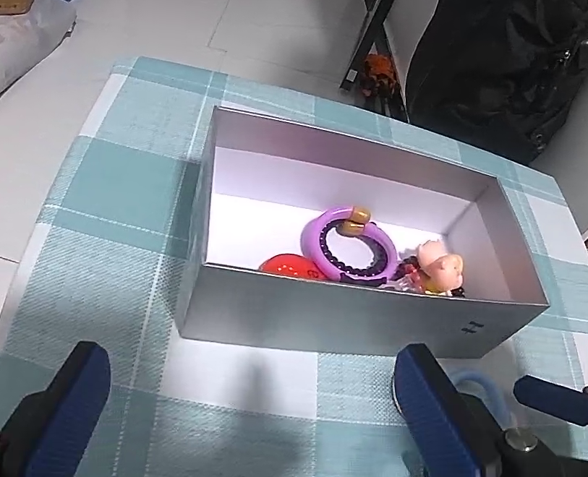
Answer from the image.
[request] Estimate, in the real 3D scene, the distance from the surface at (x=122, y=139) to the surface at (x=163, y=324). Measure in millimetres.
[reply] Roughly 129 millimetres in a straight line.
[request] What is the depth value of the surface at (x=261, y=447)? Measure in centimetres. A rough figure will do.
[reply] That's 18 centimetres.
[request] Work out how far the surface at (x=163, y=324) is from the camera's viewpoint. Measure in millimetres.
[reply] It's roughly 203 millimetres from the lens.
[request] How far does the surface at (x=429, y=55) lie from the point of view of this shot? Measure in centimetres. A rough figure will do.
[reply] Estimated at 63 centimetres.
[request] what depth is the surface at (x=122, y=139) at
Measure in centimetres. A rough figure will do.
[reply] Roughly 26 centimetres.
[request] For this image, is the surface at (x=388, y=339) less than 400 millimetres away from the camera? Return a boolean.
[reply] true
